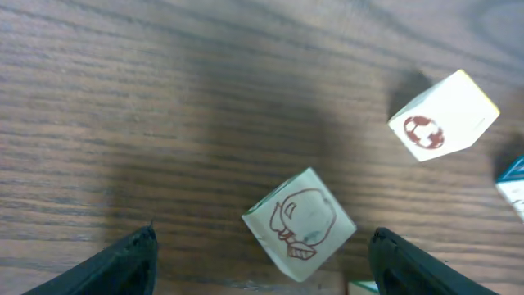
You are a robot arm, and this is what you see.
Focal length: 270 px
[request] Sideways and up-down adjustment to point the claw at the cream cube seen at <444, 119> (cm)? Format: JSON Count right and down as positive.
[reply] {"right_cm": 8.8, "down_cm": -2.9}
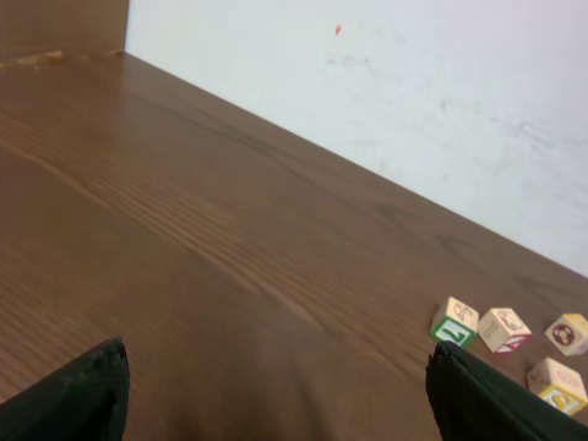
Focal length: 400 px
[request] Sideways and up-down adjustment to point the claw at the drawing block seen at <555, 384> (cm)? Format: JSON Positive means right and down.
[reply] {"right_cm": 22.5, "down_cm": 18.8}
